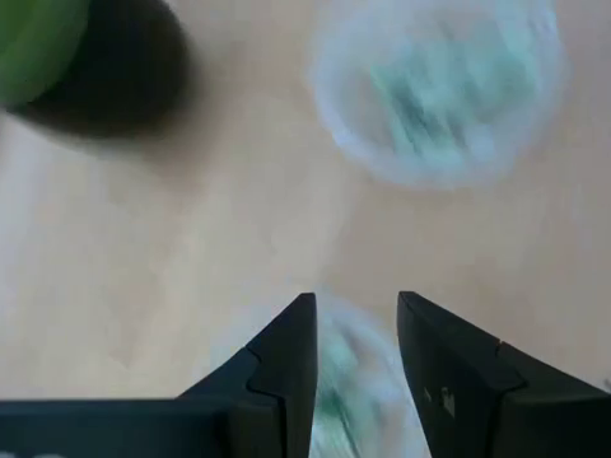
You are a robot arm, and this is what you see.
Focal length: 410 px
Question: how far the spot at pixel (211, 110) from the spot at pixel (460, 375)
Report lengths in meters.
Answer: 0.251 m

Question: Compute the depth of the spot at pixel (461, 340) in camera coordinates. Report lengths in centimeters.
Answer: 7.5 cm

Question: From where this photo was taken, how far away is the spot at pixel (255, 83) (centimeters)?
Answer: 27.1 cm

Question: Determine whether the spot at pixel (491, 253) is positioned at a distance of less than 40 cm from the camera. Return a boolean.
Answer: true

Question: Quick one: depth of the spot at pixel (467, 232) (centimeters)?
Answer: 21.9 cm

